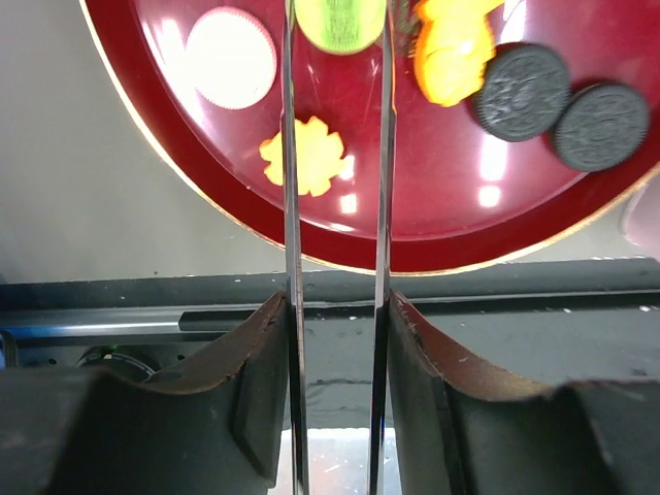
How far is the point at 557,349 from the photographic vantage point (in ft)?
0.966

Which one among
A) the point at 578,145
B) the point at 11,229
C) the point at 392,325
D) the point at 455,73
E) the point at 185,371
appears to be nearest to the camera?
the point at 185,371

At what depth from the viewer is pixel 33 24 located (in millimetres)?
201

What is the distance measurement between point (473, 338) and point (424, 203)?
0.382 feet

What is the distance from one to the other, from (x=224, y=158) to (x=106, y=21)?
8.1cm

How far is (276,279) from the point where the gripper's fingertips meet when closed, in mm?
139

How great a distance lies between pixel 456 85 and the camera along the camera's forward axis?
0.191m

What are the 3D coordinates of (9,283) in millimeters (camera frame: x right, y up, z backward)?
(-228, -24, -278)

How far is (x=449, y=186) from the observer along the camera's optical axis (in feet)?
0.768

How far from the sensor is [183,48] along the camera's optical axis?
0.656 ft

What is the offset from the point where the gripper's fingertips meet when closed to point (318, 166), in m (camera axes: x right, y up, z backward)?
(-0.010, 0.063, -0.066)

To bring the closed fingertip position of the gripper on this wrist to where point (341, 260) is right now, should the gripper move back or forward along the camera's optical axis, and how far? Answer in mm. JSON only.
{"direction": "forward", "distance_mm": 87}

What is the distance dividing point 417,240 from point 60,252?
23.5 centimetres

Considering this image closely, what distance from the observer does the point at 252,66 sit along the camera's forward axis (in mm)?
199

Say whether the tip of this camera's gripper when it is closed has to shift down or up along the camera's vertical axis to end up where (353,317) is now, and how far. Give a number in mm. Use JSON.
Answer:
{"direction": "down", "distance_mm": 30}

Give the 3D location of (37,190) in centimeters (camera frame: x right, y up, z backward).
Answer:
(-18.3, 3.6, -24.4)

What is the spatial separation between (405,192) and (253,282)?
0.123 m

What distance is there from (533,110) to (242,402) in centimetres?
19.7

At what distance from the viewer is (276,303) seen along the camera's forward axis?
13.0cm

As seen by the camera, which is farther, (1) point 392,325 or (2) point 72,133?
(2) point 72,133

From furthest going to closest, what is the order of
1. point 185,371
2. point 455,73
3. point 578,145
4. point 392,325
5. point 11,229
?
1. point 11,229
2. point 578,145
3. point 455,73
4. point 392,325
5. point 185,371

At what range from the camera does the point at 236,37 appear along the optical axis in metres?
0.193

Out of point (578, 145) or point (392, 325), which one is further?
point (578, 145)

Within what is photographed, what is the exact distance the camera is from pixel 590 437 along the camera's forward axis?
0.101 feet

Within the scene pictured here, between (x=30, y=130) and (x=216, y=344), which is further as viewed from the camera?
(x=30, y=130)

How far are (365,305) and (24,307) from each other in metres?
0.260

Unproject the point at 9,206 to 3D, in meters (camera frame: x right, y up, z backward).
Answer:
(-0.204, 0.026, -0.250)
